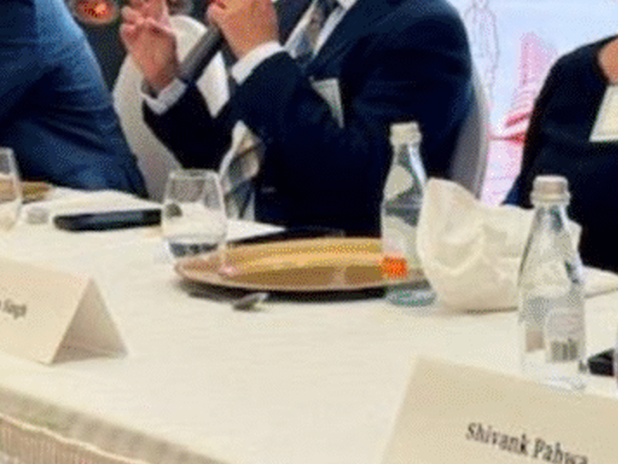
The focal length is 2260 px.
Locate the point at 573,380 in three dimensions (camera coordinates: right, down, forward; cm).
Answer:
(20, 11, 172)

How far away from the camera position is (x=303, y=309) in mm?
2147

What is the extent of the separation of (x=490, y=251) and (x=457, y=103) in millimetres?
1212

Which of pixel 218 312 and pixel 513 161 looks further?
pixel 513 161

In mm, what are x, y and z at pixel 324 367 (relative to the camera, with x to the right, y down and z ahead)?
(13, 111, 1853)

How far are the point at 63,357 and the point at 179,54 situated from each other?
1.91 meters

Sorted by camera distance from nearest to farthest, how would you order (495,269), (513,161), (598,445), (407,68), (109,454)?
(598,445), (109,454), (495,269), (407,68), (513,161)

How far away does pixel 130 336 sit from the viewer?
2022 mm

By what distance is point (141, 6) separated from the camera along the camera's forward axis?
18.2 feet

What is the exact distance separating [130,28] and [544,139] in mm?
774

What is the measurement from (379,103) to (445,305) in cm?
115

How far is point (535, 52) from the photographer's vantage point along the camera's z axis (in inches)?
191

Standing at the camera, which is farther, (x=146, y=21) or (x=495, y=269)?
(x=146, y=21)

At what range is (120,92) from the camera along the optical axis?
399cm

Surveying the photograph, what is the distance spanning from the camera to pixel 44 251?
2.58 meters

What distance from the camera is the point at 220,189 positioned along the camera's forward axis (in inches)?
94.2

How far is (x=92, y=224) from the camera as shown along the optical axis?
9.04ft

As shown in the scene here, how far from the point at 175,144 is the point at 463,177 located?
0.49 m

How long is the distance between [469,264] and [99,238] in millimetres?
731

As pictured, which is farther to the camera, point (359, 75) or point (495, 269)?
point (359, 75)

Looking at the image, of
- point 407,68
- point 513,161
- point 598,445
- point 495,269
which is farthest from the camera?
point 513,161

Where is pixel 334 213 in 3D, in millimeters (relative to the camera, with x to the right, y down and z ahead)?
(37, -26, 3269)

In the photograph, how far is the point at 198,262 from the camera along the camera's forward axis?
2.38 m
